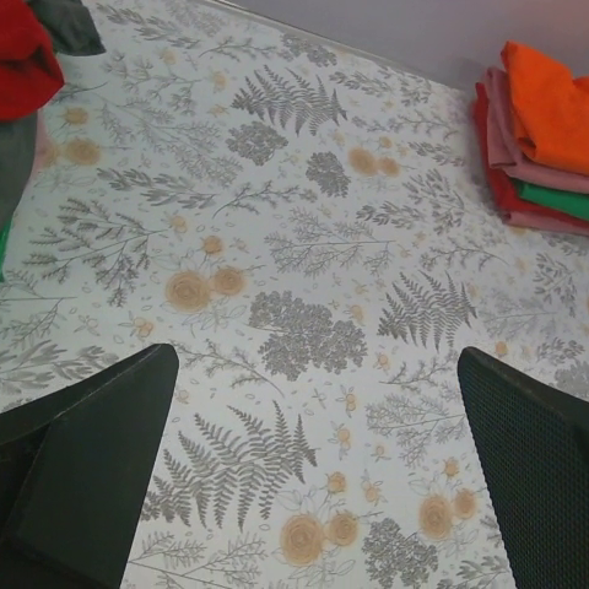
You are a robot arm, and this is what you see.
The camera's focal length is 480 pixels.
- The distance from the gripper fingertips to the floral cloth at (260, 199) is what (centimetres)?
- 38.4 centimetres.
